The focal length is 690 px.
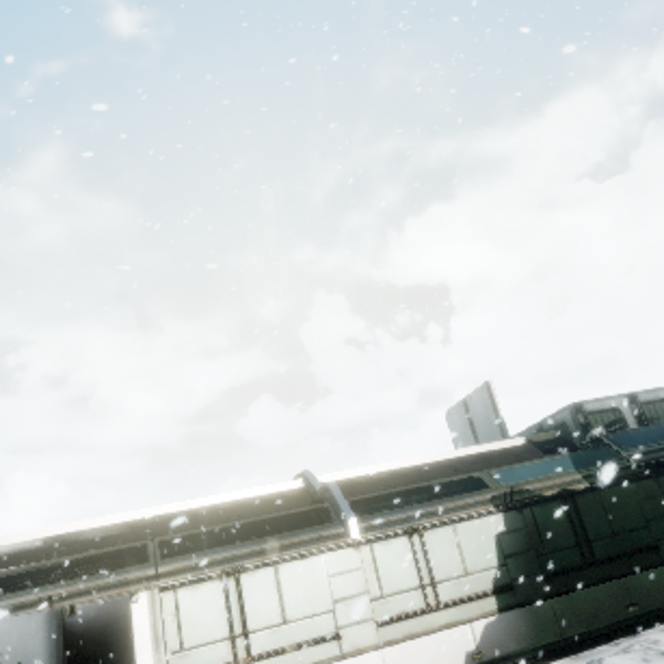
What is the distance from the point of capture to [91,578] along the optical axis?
1277 centimetres

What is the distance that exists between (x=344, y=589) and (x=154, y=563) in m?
3.49

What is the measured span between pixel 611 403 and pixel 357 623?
31.4 feet

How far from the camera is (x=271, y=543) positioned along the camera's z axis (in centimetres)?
1363

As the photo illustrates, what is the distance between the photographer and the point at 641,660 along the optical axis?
457 inches

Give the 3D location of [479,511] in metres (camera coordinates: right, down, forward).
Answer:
(3.09, 3.71, 14.51)

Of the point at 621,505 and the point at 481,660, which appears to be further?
the point at 621,505

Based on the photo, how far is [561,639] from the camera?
1370cm

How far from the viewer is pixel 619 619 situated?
1413cm

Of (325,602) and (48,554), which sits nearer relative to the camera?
(325,602)

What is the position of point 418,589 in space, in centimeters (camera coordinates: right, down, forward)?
(168, 484, 1341)

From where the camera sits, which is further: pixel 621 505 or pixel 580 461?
pixel 580 461

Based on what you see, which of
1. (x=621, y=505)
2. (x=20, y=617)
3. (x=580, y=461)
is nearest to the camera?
(x=20, y=617)

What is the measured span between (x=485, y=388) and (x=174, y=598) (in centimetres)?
1287

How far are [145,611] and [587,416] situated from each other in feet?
38.5

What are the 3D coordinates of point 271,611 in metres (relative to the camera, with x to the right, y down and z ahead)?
(-1.01, 4.88, 12.65)

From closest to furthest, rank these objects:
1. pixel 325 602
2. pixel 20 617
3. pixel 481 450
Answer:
pixel 20 617 → pixel 325 602 → pixel 481 450

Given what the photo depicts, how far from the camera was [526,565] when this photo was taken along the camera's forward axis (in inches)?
555

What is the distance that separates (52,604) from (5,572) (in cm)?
134

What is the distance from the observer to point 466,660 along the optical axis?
1311cm

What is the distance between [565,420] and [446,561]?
21.7ft

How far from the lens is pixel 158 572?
12.9 meters

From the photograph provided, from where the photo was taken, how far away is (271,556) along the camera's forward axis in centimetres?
1330
